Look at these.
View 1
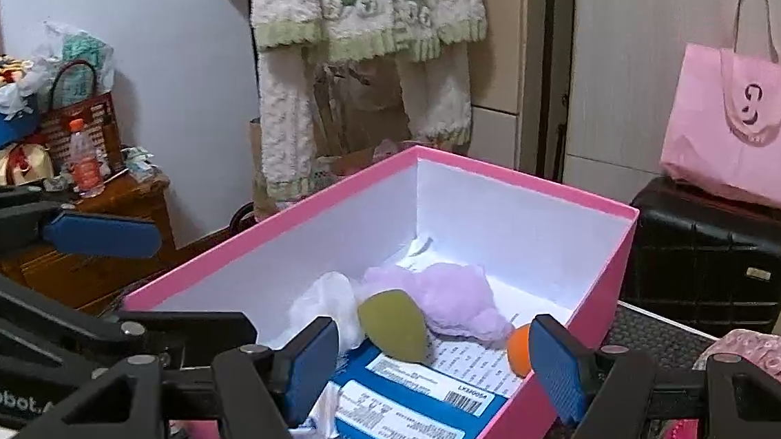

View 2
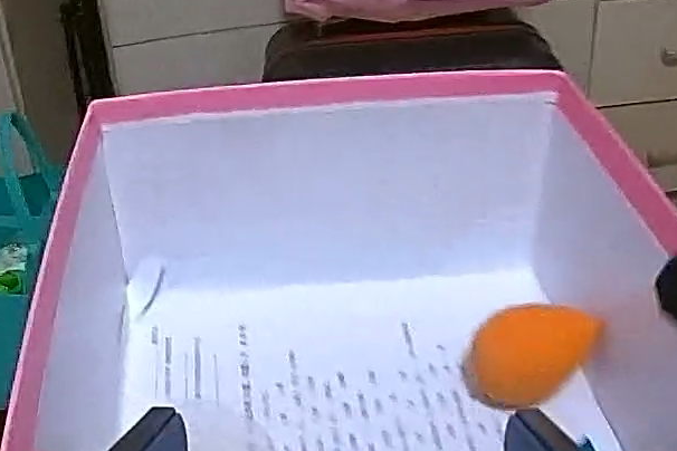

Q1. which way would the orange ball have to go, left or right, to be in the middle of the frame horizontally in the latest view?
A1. left

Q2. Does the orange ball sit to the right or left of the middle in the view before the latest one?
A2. right

